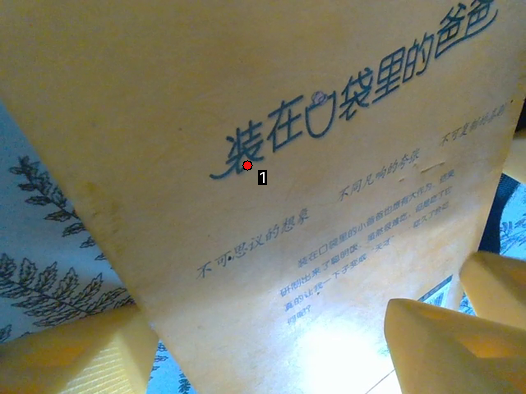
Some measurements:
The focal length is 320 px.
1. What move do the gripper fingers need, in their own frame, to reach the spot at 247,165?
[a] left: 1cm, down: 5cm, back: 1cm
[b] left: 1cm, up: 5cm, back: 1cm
b
